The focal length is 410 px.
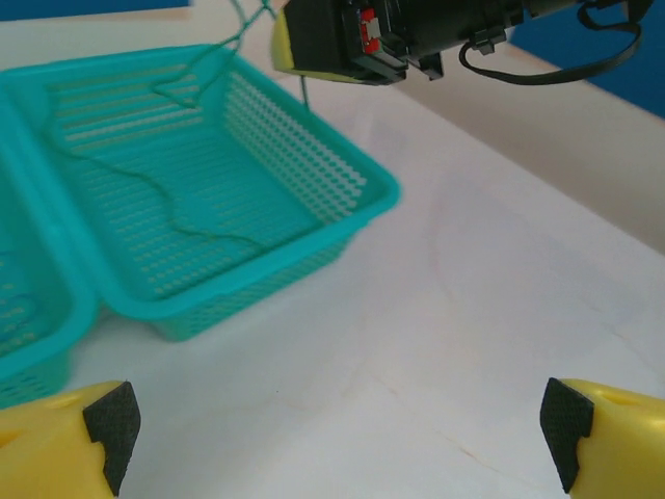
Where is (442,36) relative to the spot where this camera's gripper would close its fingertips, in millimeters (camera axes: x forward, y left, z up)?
(118, -55, 145)

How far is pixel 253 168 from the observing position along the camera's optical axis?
515 mm

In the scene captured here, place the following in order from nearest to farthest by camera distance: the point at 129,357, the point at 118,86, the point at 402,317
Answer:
1. the point at 129,357
2. the point at 402,317
3. the point at 118,86

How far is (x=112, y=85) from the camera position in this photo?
1.506 ft

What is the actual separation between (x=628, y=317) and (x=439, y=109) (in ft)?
1.647

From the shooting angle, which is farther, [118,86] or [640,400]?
[118,86]

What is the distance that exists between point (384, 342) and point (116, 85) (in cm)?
41.1

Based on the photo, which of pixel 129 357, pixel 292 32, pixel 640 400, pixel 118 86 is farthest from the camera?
pixel 118 86

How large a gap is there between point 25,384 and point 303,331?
208mm

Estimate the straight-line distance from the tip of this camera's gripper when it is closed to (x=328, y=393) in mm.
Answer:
263

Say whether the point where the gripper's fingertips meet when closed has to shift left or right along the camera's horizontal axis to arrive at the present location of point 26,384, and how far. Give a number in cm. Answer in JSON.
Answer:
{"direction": "left", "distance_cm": 19.5}

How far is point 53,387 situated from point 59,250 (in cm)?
10.2

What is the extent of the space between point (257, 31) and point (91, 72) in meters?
0.275

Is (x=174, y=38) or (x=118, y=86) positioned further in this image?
(x=174, y=38)

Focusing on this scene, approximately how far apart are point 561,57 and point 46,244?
2.264 feet

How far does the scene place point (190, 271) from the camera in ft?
1.306

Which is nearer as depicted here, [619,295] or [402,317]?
[402,317]

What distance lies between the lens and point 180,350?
34.5 centimetres

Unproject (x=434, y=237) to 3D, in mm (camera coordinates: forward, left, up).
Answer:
(496, -123, 14)

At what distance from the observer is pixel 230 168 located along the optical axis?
51.1cm

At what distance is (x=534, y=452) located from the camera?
1.103 ft

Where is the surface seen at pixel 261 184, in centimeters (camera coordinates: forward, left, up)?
(50.0, 8.8, 7.9)

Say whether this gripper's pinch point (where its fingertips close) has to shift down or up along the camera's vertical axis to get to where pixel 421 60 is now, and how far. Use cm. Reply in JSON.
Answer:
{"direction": "up", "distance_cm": 14.5}

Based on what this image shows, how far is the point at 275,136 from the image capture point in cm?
47.9

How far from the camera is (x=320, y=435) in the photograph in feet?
1.044

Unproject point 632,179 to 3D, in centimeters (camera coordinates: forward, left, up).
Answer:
(59.7, -44.2, 10.3)

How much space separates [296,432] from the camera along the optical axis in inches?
12.46
